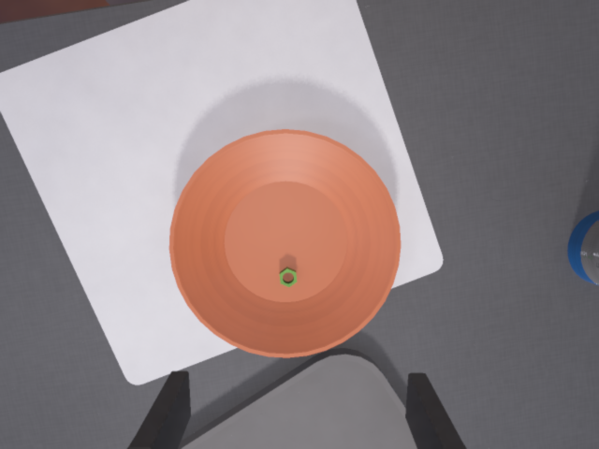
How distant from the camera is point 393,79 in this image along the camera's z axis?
0.308m

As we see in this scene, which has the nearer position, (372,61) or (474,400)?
(372,61)

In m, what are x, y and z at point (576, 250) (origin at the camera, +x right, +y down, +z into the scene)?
(0.218, 0.020, 0.321)

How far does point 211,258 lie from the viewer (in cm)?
30.8

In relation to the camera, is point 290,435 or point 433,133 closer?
point 433,133

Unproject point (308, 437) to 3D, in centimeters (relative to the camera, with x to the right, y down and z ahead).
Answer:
(0.7, 17.6, 33.7)

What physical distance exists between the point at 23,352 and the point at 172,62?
25.3cm

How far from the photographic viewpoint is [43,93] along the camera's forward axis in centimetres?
29.7

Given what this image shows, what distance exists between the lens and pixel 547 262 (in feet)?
1.086

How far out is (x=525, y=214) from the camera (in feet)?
1.068

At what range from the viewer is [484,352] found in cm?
33.8

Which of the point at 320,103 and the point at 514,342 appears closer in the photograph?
the point at 320,103

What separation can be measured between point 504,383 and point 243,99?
0.315 metres

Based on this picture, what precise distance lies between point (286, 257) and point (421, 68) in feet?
0.579

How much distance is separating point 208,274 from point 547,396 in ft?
0.990

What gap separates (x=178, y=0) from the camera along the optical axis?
0.964 ft

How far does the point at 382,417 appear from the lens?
0.338 m
